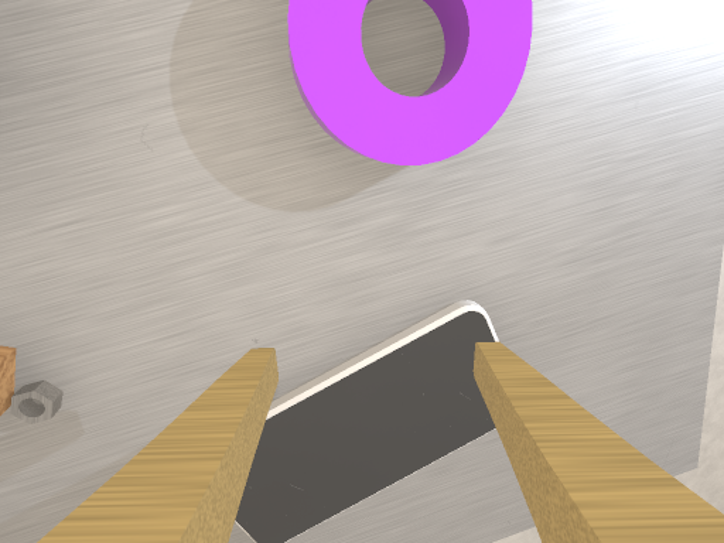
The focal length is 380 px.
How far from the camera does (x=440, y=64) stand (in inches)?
5.15

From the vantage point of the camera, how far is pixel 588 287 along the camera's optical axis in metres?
0.172

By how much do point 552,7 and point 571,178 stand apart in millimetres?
60

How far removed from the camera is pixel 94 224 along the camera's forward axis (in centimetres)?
12.8

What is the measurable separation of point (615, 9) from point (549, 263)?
0.308 ft

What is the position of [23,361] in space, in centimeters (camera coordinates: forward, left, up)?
(13.9, 12.2, -3.2)

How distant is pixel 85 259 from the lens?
0.431 ft

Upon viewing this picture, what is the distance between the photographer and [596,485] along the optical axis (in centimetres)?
6.2

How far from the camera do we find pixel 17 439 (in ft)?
0.487

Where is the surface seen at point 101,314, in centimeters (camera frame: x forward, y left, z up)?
(13.8, 9.4, -1.6)

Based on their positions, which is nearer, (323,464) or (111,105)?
(111,105)

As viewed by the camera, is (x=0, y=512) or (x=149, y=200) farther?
(x=0, y=512)

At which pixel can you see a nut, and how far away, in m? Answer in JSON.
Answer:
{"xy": [33, 407], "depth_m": 0.143}

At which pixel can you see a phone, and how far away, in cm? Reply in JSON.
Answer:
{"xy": [368, 424], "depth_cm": 16.6}

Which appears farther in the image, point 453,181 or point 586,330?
point 586,330

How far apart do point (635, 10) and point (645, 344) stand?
0.145 metres

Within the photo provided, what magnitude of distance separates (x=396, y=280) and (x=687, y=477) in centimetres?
181.0

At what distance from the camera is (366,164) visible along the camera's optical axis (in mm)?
137

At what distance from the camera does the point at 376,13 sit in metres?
0.122
